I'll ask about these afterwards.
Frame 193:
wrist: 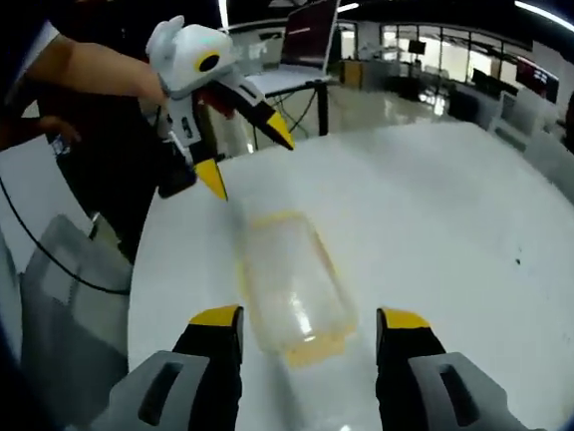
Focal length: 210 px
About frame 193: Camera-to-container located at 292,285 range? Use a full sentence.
The range from the camera to the container located at 292,285 is 9.2 inches.
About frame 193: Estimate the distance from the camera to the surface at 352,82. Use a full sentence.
The surface at 352,82 has a depth from the camera of 157.7 inches.
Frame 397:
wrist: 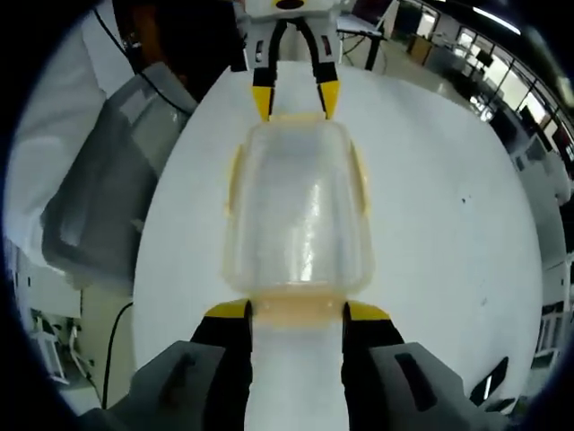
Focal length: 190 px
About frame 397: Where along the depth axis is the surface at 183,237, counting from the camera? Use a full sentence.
The camera is separated from the surface at 183,237 by 9.2 inches.
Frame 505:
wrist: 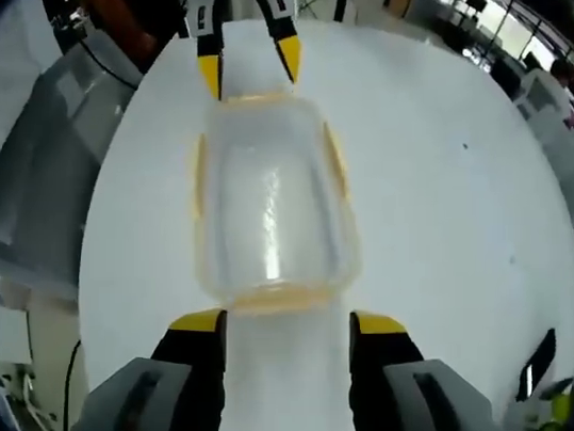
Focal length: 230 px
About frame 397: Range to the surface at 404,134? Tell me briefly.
The camera depth at the surface at 404,134 is 12.9 inches.
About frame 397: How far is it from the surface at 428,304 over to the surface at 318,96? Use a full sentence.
Going straight from the surface at 428,304 to the surface at 318,96 covers 17.7 inches.
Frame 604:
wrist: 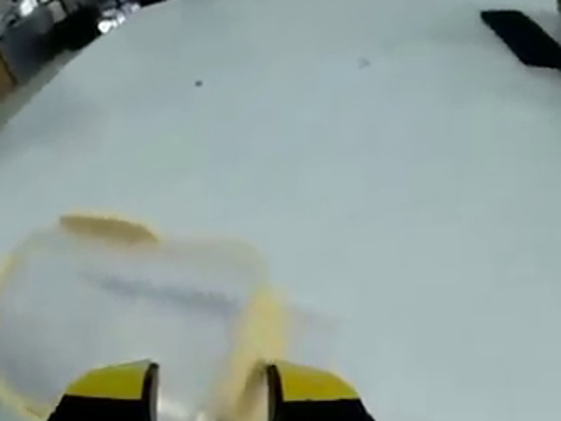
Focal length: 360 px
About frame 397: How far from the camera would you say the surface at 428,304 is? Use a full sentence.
The surface at 428,304 appears at a camera distance of 7.9 inches.
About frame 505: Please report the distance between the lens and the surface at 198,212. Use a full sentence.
The image puts the surface at 198,212 at a depth of 8.7 inches.
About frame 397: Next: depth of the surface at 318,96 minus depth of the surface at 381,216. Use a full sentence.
From the camera, the surface at 318,96 is more distant than the surface at 381,216 by 4.3 inches.
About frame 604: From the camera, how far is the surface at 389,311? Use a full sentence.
From where the picture was taken, the surface at 389,311 is about 7.7 inches away.
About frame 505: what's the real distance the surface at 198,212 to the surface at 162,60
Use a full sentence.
distance from the surface at 198,212 to the surface at 162,60 is roughly 16.2 inches
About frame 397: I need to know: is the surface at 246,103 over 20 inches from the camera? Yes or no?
no
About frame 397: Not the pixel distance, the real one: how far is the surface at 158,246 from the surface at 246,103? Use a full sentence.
The direct distance between the surface at 158,246 and the surface at 246,103 works out to 13.1 inches.
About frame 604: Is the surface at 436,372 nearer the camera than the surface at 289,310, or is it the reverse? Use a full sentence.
Between the surface at 436,372 and the surface at 289,310, the one more in the foreground is the surface at 436,372.
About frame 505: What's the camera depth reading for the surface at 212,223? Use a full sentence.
From the lens, the surface at 212,223 is about 8.6 inches away.
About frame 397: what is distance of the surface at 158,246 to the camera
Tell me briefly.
The surface at 158,246 sits 8.9 inches from the camera.
